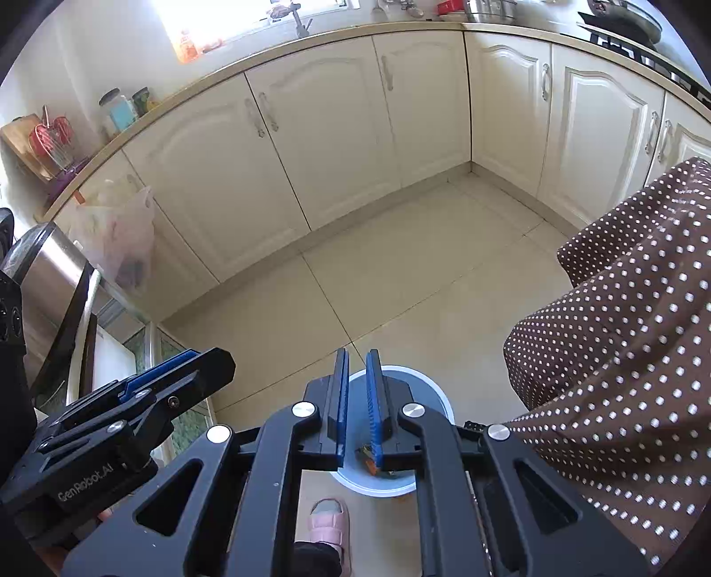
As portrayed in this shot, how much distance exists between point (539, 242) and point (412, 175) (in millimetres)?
601

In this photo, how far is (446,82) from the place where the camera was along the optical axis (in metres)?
0.823

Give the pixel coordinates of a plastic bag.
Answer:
(119, 235)

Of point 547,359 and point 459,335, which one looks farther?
point 459,335

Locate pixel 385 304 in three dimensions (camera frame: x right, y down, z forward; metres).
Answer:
(0.103, 0.048, 0.890)

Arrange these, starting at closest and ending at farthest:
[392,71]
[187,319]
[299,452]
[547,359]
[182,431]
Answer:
1. [299,452]
2. [547,359]
3. [182,431]
4. [392,71]
5. [187,319]

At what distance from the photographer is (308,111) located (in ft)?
2.378

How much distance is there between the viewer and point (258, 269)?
1070mm

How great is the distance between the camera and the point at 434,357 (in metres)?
0.743

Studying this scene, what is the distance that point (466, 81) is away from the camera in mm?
843

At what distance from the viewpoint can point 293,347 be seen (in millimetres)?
867

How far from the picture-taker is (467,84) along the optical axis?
0.854 m

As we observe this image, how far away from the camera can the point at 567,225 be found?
830 mm

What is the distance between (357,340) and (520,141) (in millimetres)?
993

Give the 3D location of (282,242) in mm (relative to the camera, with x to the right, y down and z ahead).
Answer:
(-279, -183, 1035)

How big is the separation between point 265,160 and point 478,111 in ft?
3.006

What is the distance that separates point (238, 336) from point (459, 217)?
0.992 m

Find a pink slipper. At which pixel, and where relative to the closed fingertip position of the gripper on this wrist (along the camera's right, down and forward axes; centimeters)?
(327, 518), offset (-6.4, 51.0, 35.4)

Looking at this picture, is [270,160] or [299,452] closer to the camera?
[299,452]
